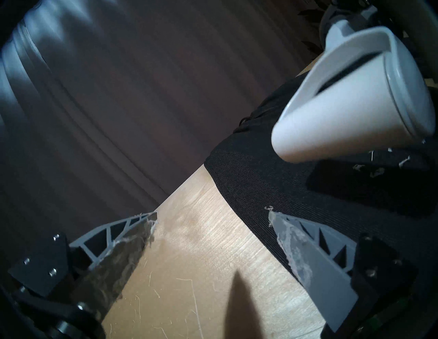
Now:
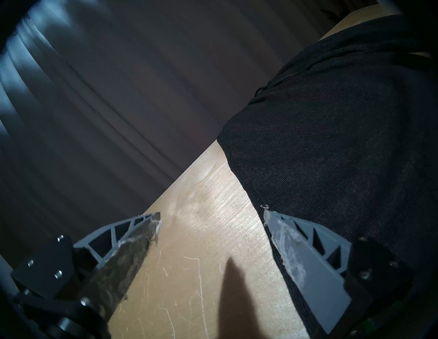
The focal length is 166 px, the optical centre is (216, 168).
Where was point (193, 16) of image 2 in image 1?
[183, 45]
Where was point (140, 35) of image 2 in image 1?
[131, 59]
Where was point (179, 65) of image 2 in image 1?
[168, 91]
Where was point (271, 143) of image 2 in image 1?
[255, 171]
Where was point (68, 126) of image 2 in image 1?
[52, 143]
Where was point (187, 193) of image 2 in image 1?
[176, 216]
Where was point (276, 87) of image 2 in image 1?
[259, 119]
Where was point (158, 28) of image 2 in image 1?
[149, 54]
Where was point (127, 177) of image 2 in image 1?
[109, 199]
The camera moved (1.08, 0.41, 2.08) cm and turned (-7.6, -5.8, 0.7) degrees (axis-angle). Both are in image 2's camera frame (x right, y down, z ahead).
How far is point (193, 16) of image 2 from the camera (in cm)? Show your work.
In image 1: (183, 45)
Lens distortion: too large to triangulate
Estimated depth ≈ 88.9 cm
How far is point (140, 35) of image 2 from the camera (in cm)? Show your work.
In image 1: (131, 59)
Lens distortion: too large to triangulate
Estimated depth ≈ 89.0 cm
